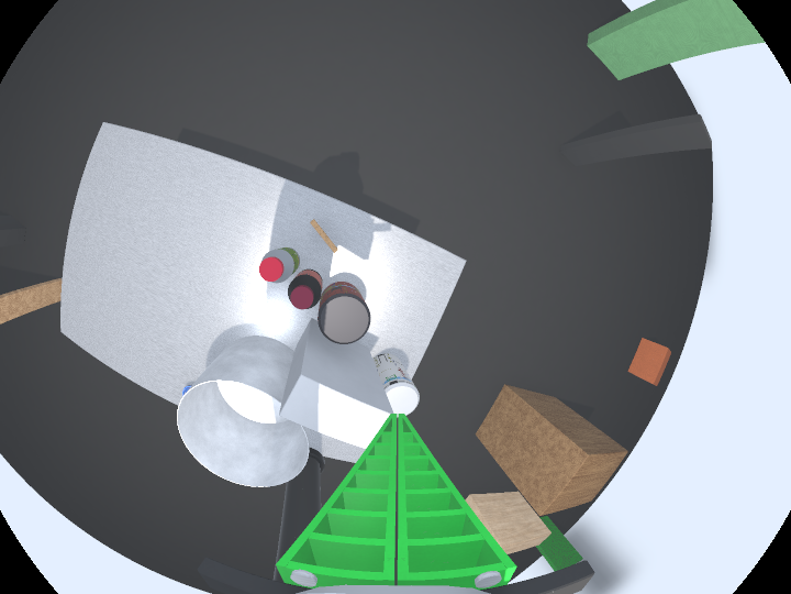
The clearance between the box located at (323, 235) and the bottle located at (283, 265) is 49 millimeters.
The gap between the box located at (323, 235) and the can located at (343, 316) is 51 millimeters.
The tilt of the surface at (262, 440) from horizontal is 88°.
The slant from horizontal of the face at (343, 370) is 90°.
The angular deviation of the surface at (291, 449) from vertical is 1°.
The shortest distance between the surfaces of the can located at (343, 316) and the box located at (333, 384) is 13 millimeters.
